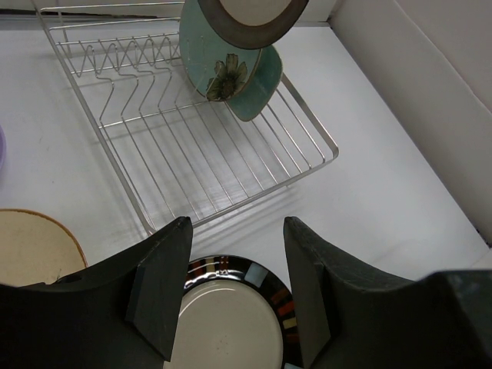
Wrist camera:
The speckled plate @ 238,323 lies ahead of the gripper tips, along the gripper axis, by 29mm.
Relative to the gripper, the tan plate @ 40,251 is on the left.
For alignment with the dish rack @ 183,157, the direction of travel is left.
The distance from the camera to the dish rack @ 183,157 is 485mm.
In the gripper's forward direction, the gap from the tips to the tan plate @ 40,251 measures 82mm.
